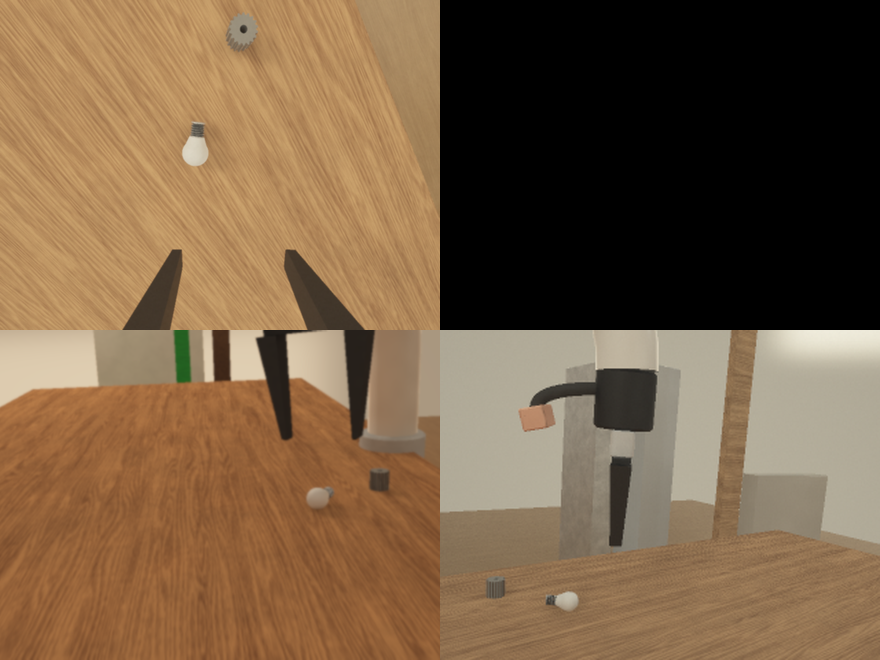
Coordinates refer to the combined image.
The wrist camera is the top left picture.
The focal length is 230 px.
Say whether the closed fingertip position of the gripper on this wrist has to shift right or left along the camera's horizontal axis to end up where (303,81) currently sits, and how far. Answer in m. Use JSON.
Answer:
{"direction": "right", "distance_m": 0.063}

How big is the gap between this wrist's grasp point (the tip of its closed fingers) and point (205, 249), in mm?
99

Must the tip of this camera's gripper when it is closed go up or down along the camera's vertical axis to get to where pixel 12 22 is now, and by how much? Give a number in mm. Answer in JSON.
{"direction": "up", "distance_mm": 159}

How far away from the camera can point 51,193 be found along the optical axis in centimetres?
20.0

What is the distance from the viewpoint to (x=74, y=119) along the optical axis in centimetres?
18.8

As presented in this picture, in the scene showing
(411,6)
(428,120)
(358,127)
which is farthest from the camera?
(428,120)

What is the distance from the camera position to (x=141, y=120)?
19.3cm

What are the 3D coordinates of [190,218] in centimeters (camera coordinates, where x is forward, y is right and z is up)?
(21.8, -2.8, -5.1)

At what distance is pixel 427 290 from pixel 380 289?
6.0 centimetres

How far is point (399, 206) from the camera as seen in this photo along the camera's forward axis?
0.777ft

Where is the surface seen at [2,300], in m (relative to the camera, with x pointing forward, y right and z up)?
(0.221, -0.208, -0.130)

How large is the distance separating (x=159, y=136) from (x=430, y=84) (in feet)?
4.290

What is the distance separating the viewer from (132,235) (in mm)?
217

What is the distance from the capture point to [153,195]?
209mm

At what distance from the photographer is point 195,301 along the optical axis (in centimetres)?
24.2

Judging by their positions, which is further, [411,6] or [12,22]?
[411,6]

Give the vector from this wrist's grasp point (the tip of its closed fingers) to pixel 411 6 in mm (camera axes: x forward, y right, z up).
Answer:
(786, 759, 687)

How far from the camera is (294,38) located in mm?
188

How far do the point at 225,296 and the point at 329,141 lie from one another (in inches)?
7.47

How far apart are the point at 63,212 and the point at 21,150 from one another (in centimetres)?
6.2

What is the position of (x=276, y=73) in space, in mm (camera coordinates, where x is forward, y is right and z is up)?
(194, 48, 77)

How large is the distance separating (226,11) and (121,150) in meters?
0.140

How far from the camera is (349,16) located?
18.8 cm

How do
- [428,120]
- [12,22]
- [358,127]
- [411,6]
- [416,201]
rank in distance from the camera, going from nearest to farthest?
[12,22] < [358,127] < [416,201] < [411,6] < [428,120]

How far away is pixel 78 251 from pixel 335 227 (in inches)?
9.89
